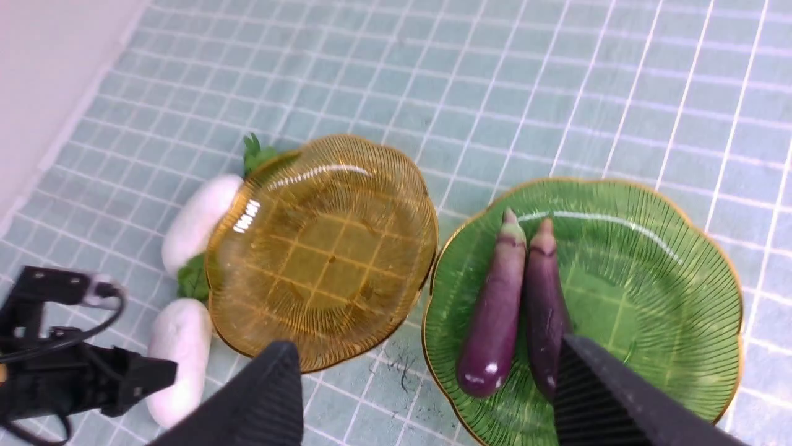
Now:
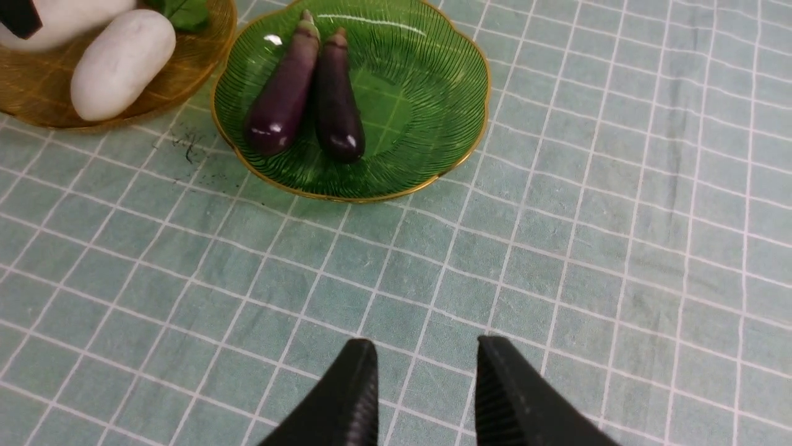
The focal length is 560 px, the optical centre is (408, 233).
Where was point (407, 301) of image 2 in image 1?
out of view
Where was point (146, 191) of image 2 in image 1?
[368, 426]
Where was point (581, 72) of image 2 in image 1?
out of view
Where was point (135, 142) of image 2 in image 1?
[354, 366]
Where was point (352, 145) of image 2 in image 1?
hidden
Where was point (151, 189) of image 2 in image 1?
[372, 424]
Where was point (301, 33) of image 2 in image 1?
[505, 241]
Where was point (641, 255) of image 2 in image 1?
out of view
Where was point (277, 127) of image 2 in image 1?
[490, 368]
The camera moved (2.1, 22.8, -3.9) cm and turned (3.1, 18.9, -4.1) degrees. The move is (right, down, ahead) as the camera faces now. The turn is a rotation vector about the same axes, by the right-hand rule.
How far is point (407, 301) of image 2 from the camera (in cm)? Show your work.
Match in image 1: out of view, so can't triangulate
Estimated depth ~ 45.1 cm
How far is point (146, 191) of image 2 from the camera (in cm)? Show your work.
Match in image 1: (368, 426)
Lens distortion: small
Corrected for the turn = (368, 426) rotated by (-3.1, -18.9, 4.1) degrees = (150, 469)
Disparity in y = 469 - 191 = 278 px
Pixels from centre = 469 - 233 = 236 px
Depth = (focal length * move down - pixels from centre * move ahead) / disparity = (560 * 22.8 - 236 * (-3.9)) / 278 = (12768 - (-920.4)) / 278 = 13688.4 / 278 = 49.2 cm
